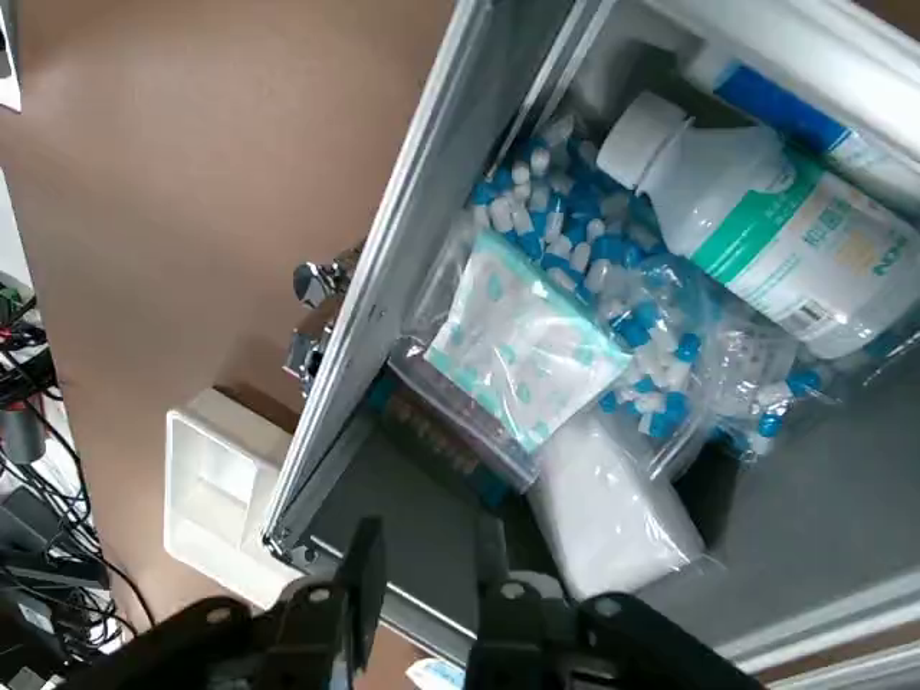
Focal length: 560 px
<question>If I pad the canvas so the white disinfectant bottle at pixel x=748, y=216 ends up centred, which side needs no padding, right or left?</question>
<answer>Left.</answer>
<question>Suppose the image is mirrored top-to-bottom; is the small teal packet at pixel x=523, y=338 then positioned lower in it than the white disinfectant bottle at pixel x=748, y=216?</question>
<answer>No.</answer>
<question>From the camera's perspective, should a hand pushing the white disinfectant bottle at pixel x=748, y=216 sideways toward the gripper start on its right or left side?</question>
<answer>Right.</answer>
